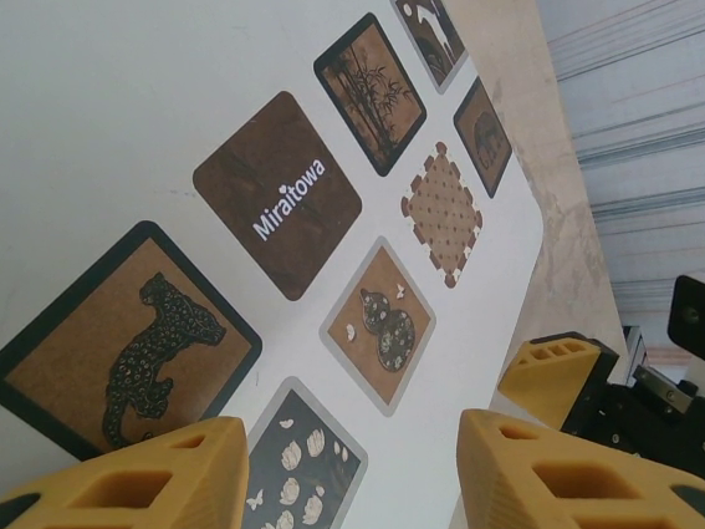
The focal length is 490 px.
<question>I want to know how far the spot at column 15, row 54 is from the camera. Report lengths in centimetres.</question>
<answer>roughly 7.5 centimeters</answer>
<question>How far does the patterned lid near column 323, row 147 lie from the point of view of this shot, in centimetres?</question>
<answer>roughly 12.6 centimeters</answer>
<question>How far is the spot at column 225, row 318 from where the picture was taken, in centimetres?</question>
<answer>roughly 10.0 centimeters</answer>
<question>I want to know how far the spot at column 377, row 118 is from the camera. Report lengths in centimetres.</question>
<answer>roughly 14.4 centimeters</answer>
